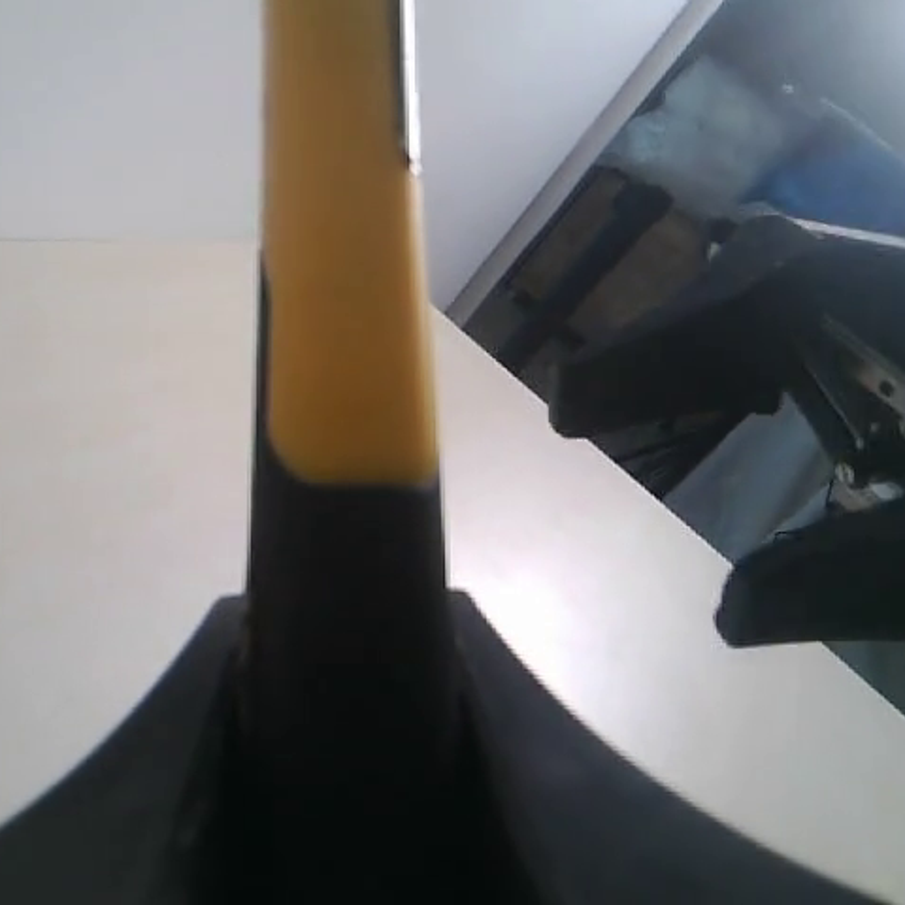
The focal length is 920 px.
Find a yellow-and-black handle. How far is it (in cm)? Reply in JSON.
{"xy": [347, 670], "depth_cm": 7.9}
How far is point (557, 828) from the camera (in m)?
0.066
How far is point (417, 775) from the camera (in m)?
0.074
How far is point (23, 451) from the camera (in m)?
0.439
